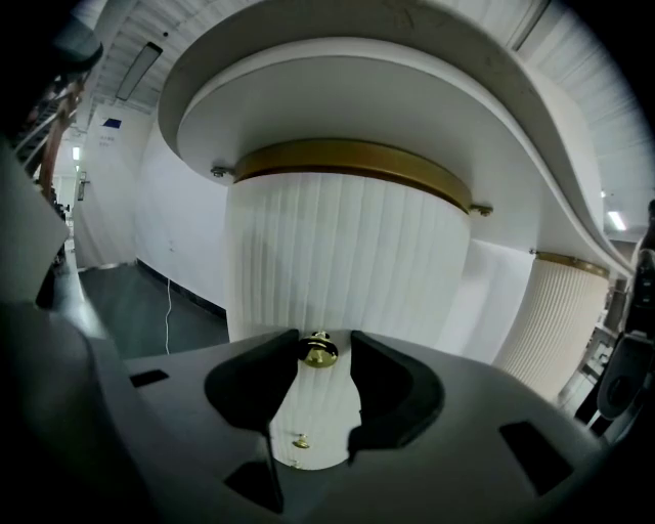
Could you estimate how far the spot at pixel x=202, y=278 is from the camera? The camera sees the spot at pixel x=202, y=278 at a depth of 93 cm.
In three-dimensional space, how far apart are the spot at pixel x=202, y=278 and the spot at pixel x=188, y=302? distance from the spot at pixel x=202, y=278 to the spot at pixel x=188, y=302 is roughly 28 cm
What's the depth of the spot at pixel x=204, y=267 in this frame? From where the picture was taken, the spot at pixel x=204, y=267 is about 91 cm away.
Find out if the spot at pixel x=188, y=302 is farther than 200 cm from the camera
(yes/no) No
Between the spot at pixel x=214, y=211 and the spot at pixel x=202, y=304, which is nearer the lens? Of the spot at pixel x=202, y=304 and the spot at pixel x=214, y=211, the shallower in depth is the spot at pixel x=214, y=211.
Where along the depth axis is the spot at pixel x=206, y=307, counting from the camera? From where the picture was taken, the spot at pixel x=206, y=307 is about 95 cm away.
